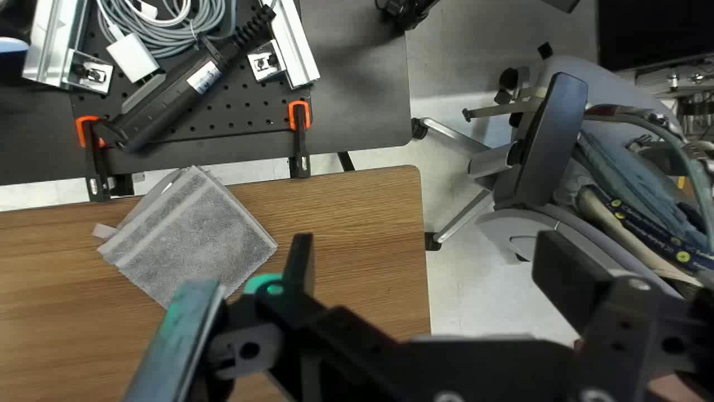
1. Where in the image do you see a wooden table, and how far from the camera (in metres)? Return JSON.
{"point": [357, 224], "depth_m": 0.653}
